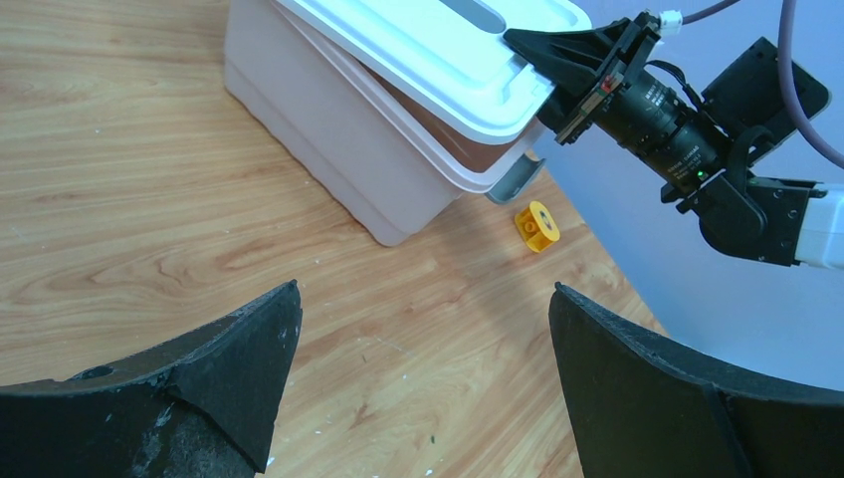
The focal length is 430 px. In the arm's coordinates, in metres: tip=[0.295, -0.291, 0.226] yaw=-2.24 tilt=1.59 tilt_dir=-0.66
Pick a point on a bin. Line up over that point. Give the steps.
Bin: pixel (388, 87)
Where the gripper would land: (262, 443)
Gap right in the image: about 0.000 m
Gap up in the image: about 0.218 m
Image right, in the arm's axes = (cos(yaw), sin(yaw)) = (cos(-2.24), sin(-2.24)) = (-0.620, -0.784)
Image up, in the arm's axes = (-sin(yaw), cos(yaw)) = (0.784, -0.620)
Move = gap right * image right + gap up * image up = 0.000 * (-0.620, -0.784) + 0.218 * (0.784, -0.620) = (0.171, -0.135) m
Target = tip + move = (0.295, -0.291) + (0.171, -0.135) = (0.466, -0.426) m
Length of the move = sqrt(0.171^2 + (-0.135)^2) = 0.218 m
Lined up already (within 0.02 m)? 0.218 >= 0.02, so no
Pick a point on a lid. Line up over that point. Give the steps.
Lid: pixel (429, 42)
Where the gripper would land: (262, 443)
Gap right in the image: about 0.011 m
Gap up in the image: about 0.229 m
Image right, in the arm's axes = (cos(yaw), sin(yaw)) = (cos(-2.24), sin(-2.24)) = (-0.620, -0.784)
Image up, in the arm's axes = (-sin(yaw), cos(yaw)) = (0.784, -0.620)
Move = gap right * image right + gap up * image up = 0.011 * (-0.620, -0.784) + 0.229 * (0.784, -0.620) = (0.173, -0.151) m
Target = tip + move = (0.295, -0.291) + (0.173, -0.151) = (0.468, -0.442) m
Length of the move = sqrt(0.173^2 + (-0.151)^2) = 0.230 m
Lined up already (within 0.02 m)? 0.230 >= 0.02, so no
